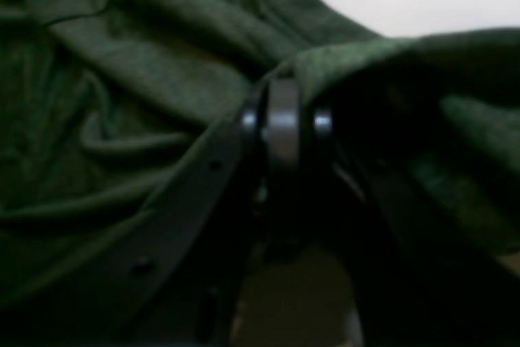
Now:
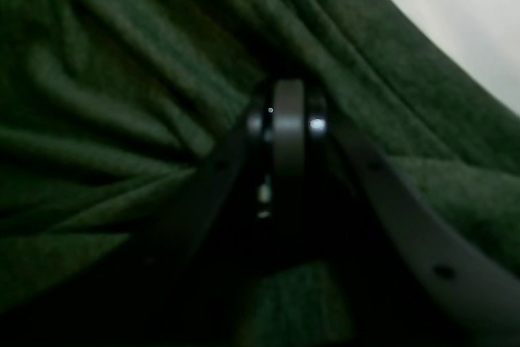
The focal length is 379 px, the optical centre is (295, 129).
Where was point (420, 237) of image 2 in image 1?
on the gripper
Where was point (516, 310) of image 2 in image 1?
on the gripper
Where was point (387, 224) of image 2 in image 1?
on the gripper
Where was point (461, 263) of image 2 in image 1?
on the gripper
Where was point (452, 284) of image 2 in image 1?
on the gripper
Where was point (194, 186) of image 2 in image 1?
on the gripper
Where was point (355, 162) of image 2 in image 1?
on the gripper
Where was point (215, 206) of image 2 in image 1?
on the gripper
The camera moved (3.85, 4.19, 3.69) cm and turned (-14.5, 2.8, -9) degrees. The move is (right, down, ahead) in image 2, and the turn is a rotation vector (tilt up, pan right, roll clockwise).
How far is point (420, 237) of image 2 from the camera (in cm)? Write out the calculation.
Same point in image 1: it moves with the camera, so can't triangulate
Depth ≈ 6.3 cm
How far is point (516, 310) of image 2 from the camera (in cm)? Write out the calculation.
Same point in image 1: it moves with the camera, so can't triangulate
Depth ≈ 4.9 cm
